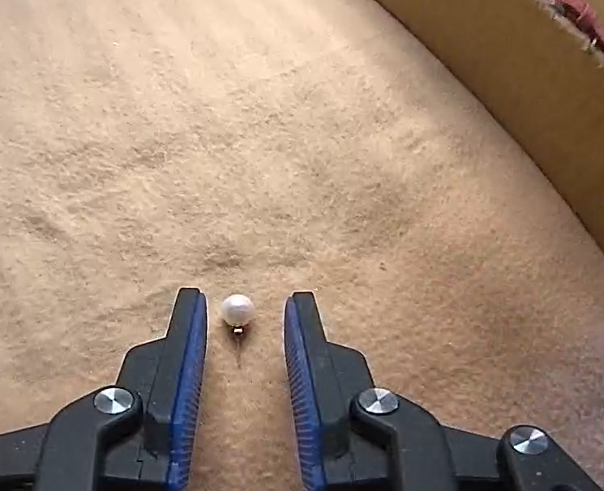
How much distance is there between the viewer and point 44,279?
0.13m

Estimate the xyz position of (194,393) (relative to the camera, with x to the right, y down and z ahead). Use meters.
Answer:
(-0.020, 0.029, 0.092)

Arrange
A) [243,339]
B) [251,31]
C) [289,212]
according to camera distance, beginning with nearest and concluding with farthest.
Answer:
[243,339]
[289,212]
[251,31]

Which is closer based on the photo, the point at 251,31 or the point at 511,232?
the point at 511,232

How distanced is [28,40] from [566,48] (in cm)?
20.6

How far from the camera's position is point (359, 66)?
0.20 meters

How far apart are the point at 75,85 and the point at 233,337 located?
0.354 feet

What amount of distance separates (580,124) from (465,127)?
1.96 inches

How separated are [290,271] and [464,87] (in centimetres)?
12.5

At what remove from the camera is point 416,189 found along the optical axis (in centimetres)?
17.3

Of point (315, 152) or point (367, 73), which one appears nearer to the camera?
point (315, 152)

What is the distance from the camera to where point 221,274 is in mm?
141

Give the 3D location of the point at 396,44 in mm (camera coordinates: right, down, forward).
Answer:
(45, -90, 212)

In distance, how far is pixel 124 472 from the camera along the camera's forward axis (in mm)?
65

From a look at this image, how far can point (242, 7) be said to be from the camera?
203 mm

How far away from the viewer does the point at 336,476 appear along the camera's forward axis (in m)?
0.07

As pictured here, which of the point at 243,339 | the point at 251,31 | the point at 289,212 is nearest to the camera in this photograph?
the point at 243,339

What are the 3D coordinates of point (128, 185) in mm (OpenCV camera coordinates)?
(-53, -18, 147)

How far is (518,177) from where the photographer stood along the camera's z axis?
0.19 m

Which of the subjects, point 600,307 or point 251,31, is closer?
point 600,307

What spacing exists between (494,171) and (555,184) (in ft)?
0.10

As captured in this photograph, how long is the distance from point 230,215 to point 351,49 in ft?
0.33

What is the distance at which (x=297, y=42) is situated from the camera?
19.8 cm
